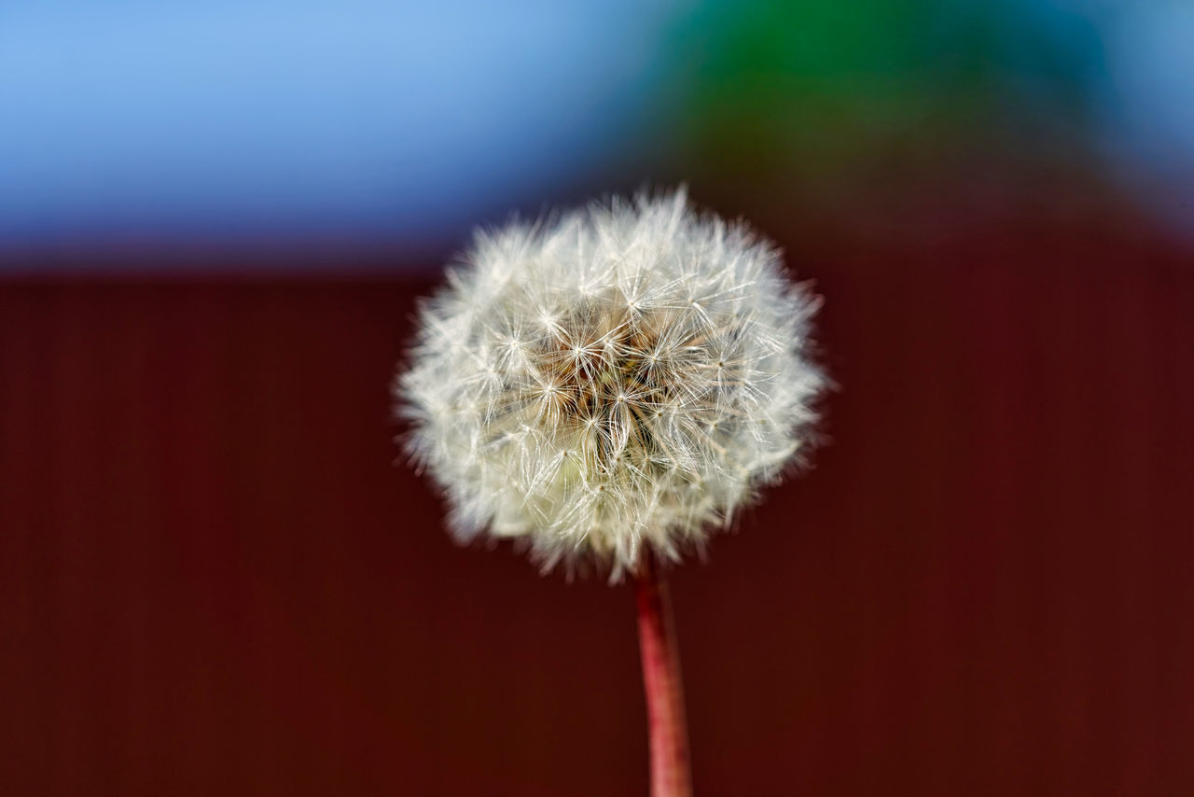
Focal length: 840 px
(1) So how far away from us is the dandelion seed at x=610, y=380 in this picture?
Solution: 82 mm
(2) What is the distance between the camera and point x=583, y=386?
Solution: 82 mm
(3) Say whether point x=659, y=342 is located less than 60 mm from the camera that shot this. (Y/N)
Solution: N
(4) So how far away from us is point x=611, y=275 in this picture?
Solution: 86 mm
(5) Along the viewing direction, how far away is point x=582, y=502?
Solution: 81 mm
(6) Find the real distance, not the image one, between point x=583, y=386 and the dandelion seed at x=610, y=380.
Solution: 3 mm
